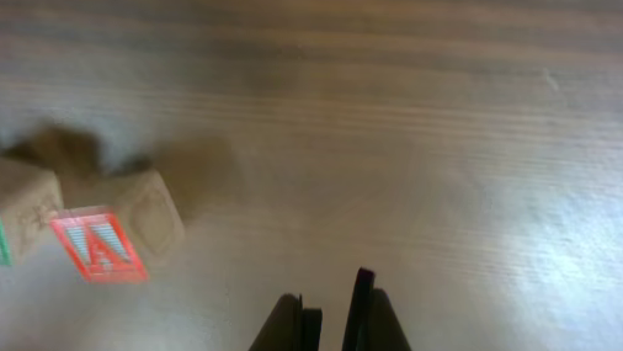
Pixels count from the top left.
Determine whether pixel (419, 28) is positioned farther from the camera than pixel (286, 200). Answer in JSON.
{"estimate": false}

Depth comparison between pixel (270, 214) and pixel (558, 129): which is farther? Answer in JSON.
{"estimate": "pixel (270, 214)"}

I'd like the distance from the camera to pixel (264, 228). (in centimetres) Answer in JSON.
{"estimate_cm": 16.4}

